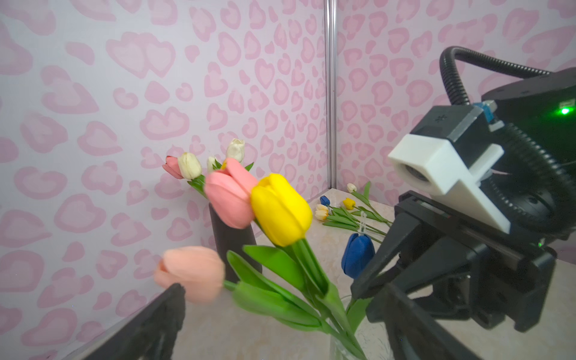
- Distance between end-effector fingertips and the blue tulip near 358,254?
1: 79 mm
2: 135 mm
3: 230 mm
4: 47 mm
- 2
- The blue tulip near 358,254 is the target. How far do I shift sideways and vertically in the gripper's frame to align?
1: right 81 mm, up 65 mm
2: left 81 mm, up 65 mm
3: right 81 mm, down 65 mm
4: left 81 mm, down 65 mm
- 3
